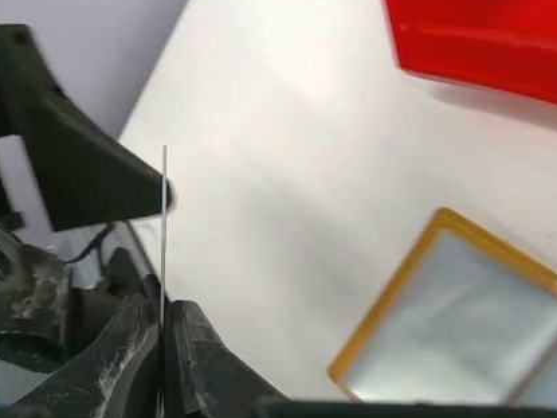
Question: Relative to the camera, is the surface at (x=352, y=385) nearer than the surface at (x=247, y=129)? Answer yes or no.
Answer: yes

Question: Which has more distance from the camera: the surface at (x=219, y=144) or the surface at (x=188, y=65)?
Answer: the surface at (x=188, y=65)

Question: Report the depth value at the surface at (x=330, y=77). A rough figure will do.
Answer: 0.41 m

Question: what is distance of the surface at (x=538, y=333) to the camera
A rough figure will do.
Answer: 0.26 m

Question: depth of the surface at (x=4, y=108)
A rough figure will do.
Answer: 0.25 m

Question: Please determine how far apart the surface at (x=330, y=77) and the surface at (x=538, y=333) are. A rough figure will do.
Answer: 0.22 m

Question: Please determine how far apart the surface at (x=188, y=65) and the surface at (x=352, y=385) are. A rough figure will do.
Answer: 0.38 m

